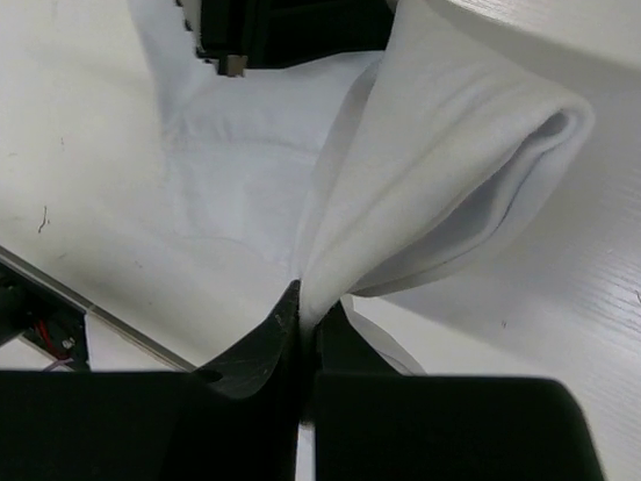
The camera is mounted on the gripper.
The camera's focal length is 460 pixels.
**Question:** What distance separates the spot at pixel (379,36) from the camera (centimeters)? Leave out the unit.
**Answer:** 21.4

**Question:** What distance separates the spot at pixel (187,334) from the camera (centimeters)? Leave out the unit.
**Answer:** 42.0

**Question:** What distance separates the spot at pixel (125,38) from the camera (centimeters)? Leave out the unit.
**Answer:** 31.1

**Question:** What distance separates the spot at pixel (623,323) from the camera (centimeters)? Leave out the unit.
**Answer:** 24.0

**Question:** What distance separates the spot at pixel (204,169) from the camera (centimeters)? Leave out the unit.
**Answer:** 32.7

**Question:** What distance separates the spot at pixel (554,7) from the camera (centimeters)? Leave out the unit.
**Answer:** 19.7

